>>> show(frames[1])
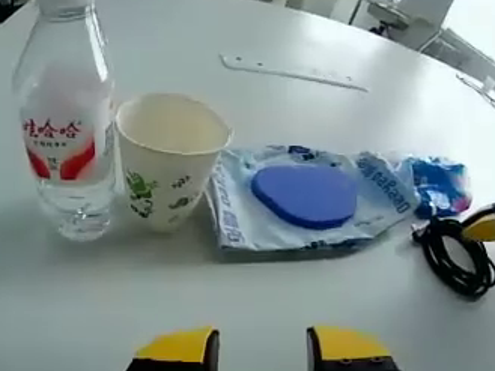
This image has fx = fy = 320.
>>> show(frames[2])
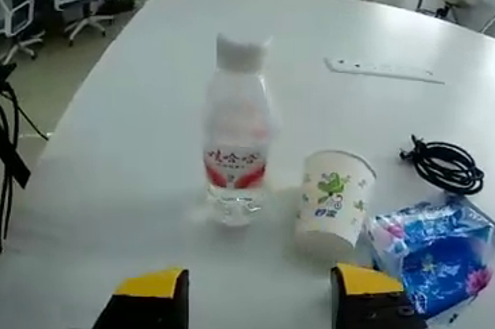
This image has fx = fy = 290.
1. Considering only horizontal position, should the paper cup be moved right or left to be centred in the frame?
Left
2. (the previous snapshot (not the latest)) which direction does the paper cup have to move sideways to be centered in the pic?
Right
